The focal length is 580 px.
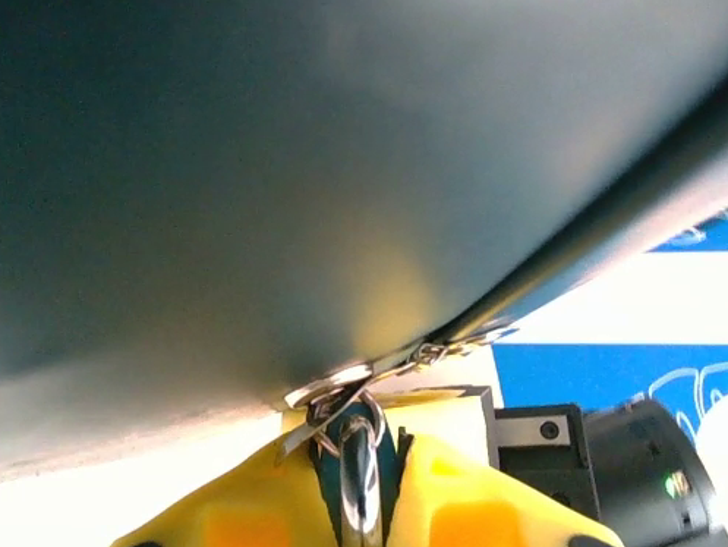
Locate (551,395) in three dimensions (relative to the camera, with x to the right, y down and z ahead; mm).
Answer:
(219, 141, 683)

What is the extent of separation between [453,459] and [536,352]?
656mm

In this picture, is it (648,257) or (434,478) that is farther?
(648,257)

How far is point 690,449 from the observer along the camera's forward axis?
9.34 inches

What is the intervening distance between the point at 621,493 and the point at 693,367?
52.7 centimetres

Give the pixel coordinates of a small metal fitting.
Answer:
[325, 408]

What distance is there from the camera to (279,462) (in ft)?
0.258

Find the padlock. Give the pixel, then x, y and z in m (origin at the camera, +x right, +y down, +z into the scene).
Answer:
(353, 509), at (-0.001, 0.027, 0.067)

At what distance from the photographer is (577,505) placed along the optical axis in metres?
0.183

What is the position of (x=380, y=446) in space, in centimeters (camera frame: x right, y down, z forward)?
(0.2, 2.5, 8.4)

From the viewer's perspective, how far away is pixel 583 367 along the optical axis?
68.9 cm

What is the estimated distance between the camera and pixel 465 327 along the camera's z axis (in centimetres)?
8.9

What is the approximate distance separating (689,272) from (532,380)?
0.790ft

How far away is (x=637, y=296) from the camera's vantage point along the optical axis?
71.1 cm

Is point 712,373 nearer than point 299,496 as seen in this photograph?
No

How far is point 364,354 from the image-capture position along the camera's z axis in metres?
0.089

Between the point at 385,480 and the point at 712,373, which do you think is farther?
the point at 712,373

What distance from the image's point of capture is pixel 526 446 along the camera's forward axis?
0.193 metres
